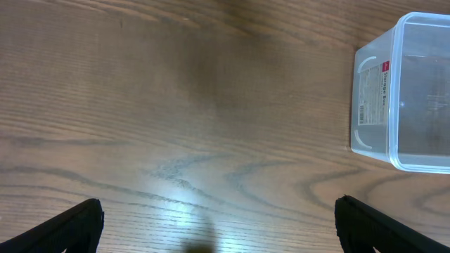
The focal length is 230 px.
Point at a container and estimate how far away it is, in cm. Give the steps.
Location: (384, 108)
Opposite edges: (400, 19), (400, 169)
Size in the image = 169 - 19 = 150 px
Real size: about 17.1 cm
Depth = focal length * real size / size in the image = 230 * 17.1 / 150 = 26.2 cm
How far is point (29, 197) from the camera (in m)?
0.316
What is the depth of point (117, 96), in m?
0.328
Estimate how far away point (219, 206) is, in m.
0.340
